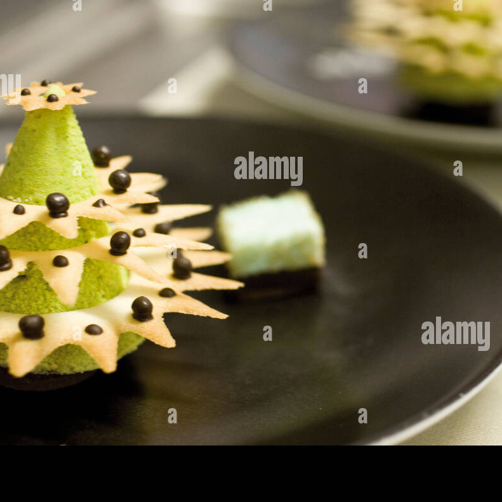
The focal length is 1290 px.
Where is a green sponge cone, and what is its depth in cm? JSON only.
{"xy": [48, 159], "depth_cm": 37.9}
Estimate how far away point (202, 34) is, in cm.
69.8
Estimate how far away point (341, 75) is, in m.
0.618
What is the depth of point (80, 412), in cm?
37.2
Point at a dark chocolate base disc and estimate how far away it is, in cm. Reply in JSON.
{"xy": [32, 379], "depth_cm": 37.8}
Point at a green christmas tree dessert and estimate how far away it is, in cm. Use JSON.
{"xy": [457, 25], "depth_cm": 57.3}
